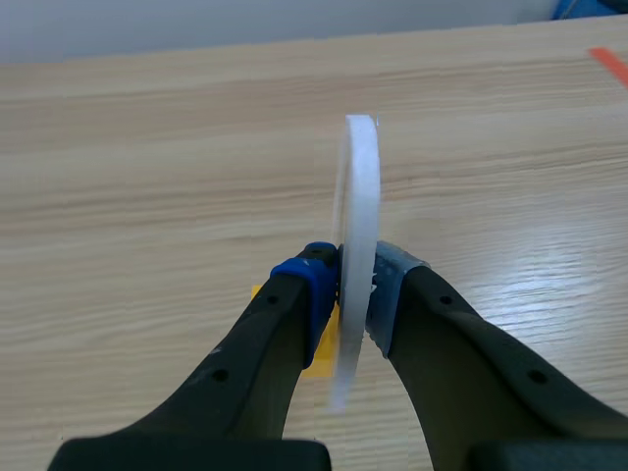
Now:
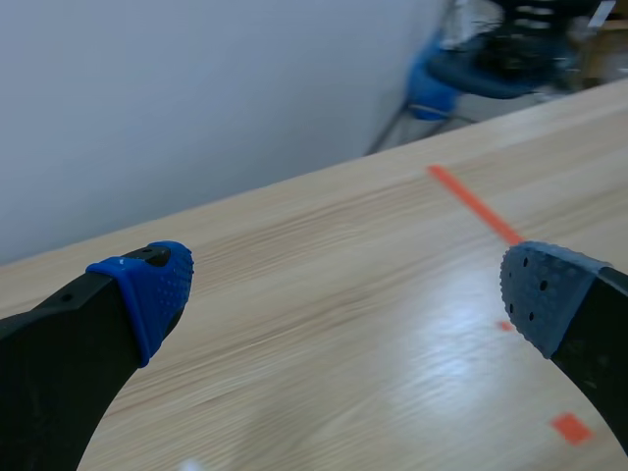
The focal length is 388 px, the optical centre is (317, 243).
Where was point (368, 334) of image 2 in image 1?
[464, 217]
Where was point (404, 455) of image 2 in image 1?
hidden
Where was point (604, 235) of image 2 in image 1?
out of view
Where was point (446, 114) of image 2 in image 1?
hidden
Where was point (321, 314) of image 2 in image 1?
[405, 181]
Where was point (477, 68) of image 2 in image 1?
out of view
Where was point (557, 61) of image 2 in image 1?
out of view
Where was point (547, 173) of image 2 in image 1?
out of view
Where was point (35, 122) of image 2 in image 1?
out of view
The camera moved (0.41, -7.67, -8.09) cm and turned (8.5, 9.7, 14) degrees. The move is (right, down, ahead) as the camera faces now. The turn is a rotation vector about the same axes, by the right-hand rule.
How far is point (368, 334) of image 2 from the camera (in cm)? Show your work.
In image 1: (464, 217)
Lens distortion: small
Corrected for the turn = (464, 217) rotated by (-8.5, -9.7, -14) degrees = (390, 249)
Disparity in y = 249 - 334 = -85 px
Pixels from centre = 249 - 243 = 6 px
Depth = (focal length × move down - pixels from centre × move ahead) / disparity = (388 × (-7.67) - 6 × (-8.09)) / (-85) = (-2975.96 - (-48.54)) / (-85) = -2927.42 / (-85) = 34.4 cm
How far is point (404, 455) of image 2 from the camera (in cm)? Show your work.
In image 1: hidden, so can't triangulate
Estimated depth ≈ 27.3 cm
